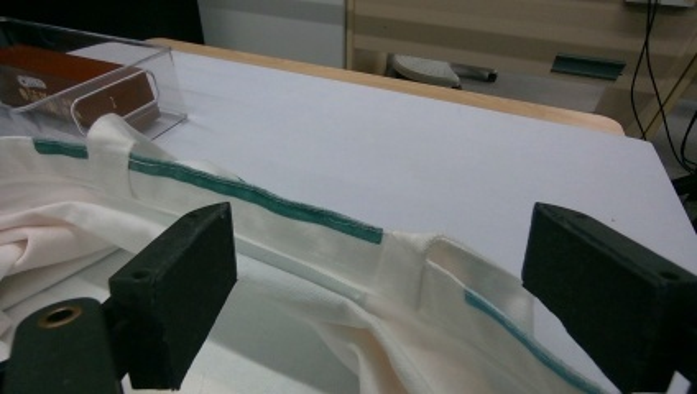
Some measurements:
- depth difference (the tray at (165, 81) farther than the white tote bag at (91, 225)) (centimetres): 14.7
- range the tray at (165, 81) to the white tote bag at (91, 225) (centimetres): 19.9
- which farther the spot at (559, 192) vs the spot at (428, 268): spot at (559, 192)
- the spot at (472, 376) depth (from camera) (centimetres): 14.1
